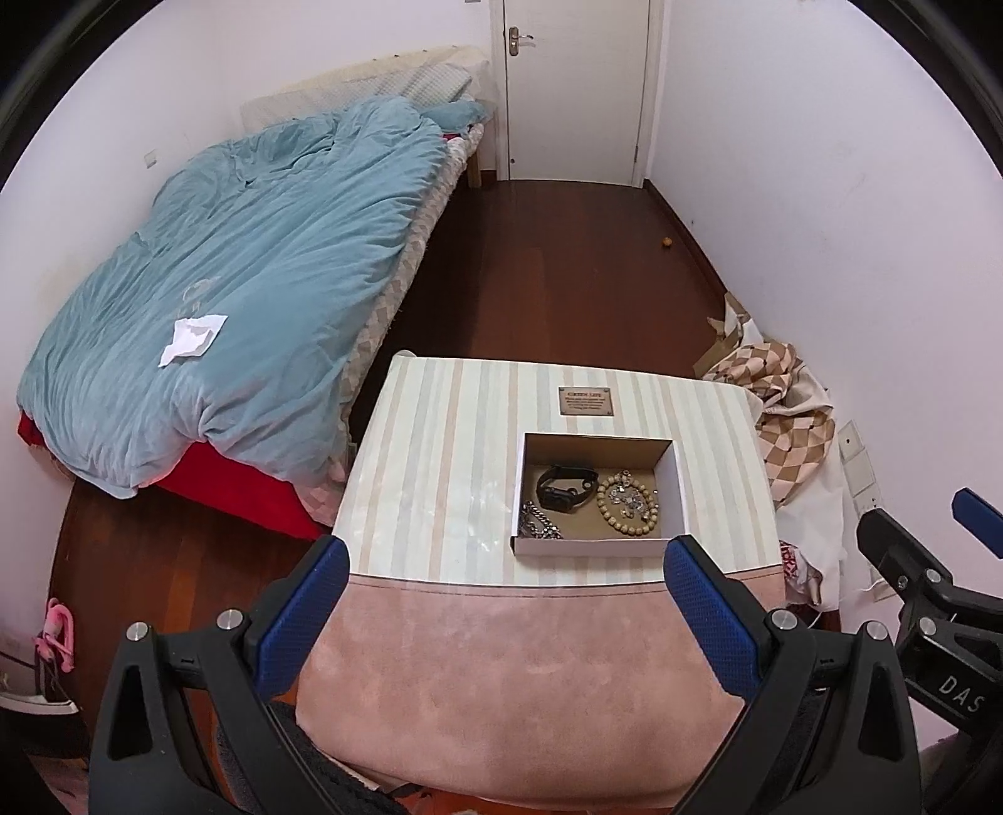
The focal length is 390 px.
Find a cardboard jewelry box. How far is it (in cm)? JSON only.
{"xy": [538, 445], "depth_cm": 43.9}
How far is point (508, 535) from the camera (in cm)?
42.9
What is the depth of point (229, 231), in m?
0.75
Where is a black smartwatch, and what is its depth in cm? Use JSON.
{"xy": [555, 499], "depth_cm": 42.5}
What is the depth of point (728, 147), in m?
1.02
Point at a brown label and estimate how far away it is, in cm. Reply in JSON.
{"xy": [576, 400], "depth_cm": 53.3}
